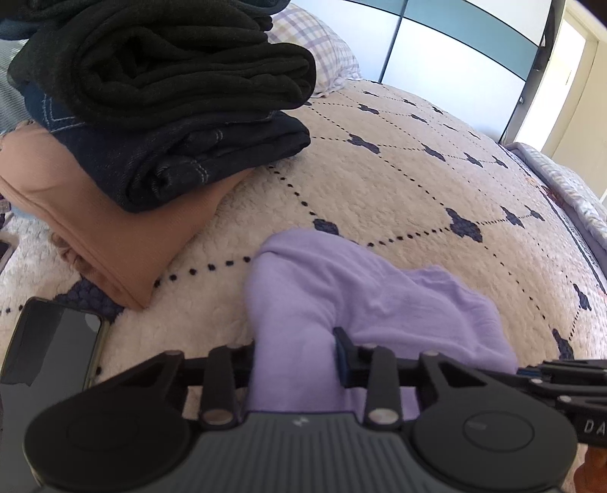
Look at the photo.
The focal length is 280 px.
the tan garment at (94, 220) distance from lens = 13.4 centimetres
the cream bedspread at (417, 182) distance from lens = 38.4 centimetres
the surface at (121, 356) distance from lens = 13.8 centimetres
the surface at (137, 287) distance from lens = 14.8 centimetres
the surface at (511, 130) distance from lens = 132.1 centimetres
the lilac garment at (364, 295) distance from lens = 16.5 centimetres
